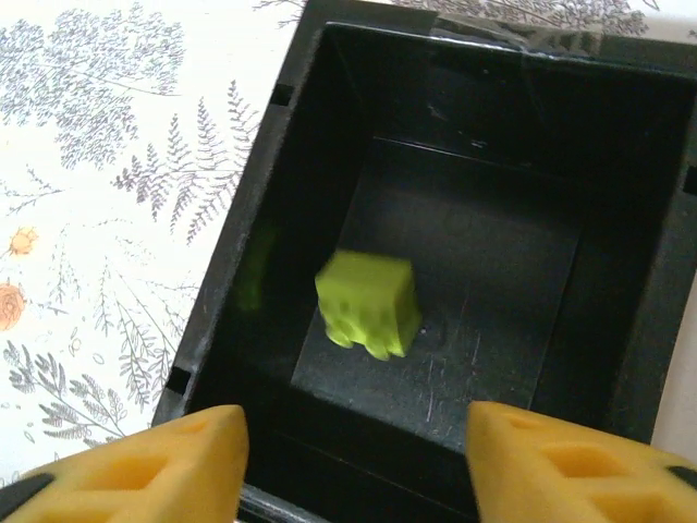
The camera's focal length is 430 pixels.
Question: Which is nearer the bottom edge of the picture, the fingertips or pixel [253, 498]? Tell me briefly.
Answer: Pixel [253, 498] is nearer the bottom of the picture than the fingertips.

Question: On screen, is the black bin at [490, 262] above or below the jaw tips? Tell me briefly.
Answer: The black bin at [490, 262] appears above the jaw tips in the photo.

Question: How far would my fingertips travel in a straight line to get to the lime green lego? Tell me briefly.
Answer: 2.4 inches away.

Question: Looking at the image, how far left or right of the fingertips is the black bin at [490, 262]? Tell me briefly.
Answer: Estimate: 2.3 inches right.

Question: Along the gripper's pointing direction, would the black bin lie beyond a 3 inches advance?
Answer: Yep

